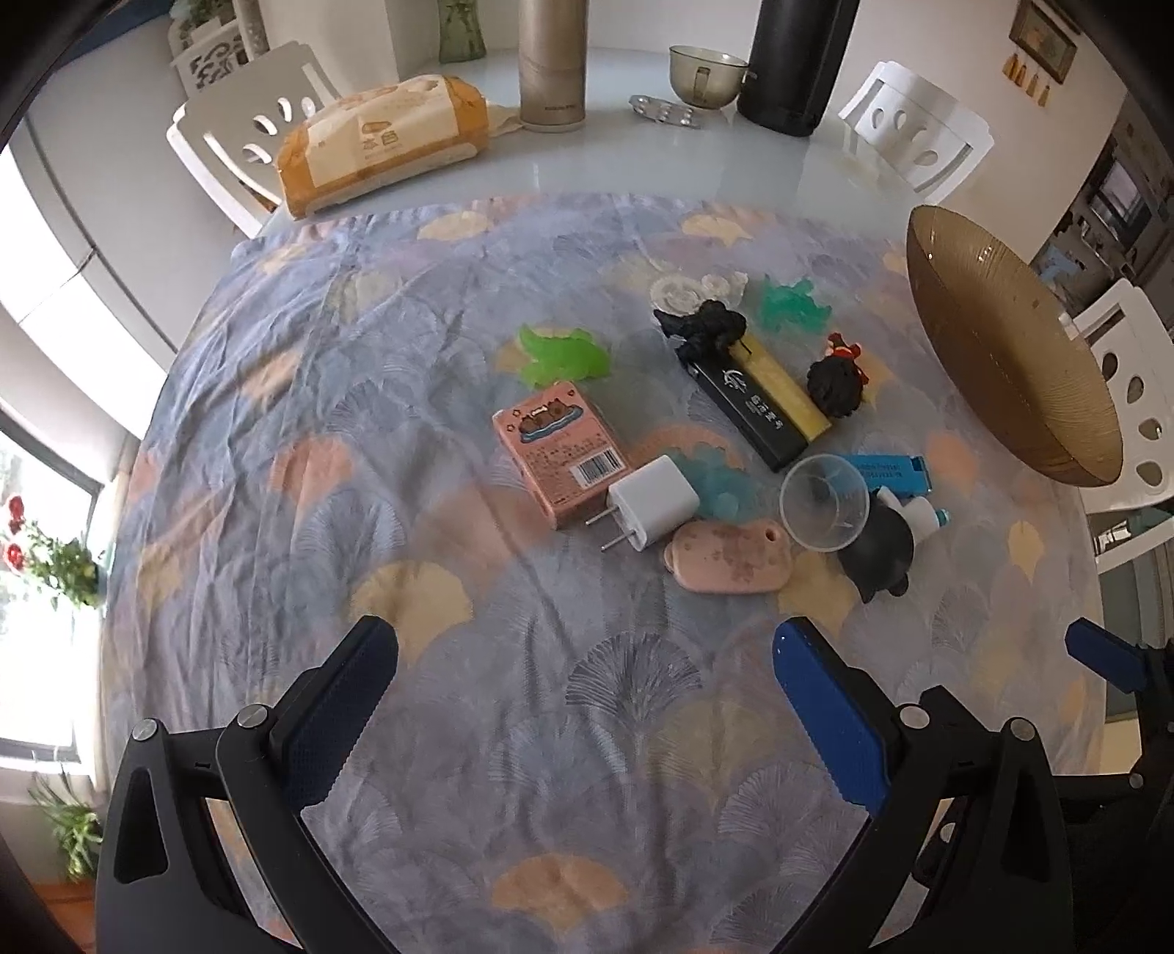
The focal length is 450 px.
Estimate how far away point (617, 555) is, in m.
0.19
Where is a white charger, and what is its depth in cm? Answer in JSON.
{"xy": [654, 498], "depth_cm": 17.7}
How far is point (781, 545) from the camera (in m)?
0.19
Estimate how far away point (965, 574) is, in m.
0.19
